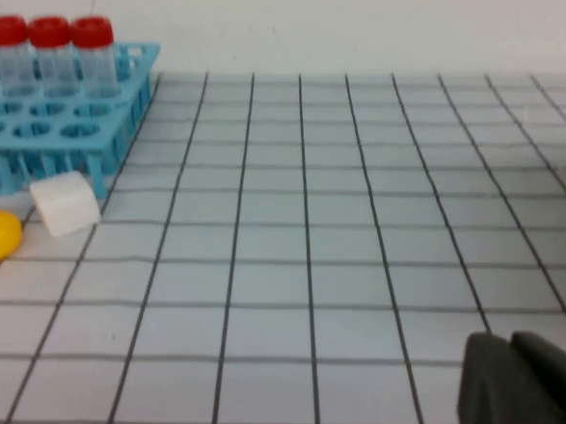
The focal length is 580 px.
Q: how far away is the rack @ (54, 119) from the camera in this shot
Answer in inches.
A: 15.2
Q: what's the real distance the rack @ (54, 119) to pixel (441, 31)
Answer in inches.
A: 14.6
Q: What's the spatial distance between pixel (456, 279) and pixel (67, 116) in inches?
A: 10.7
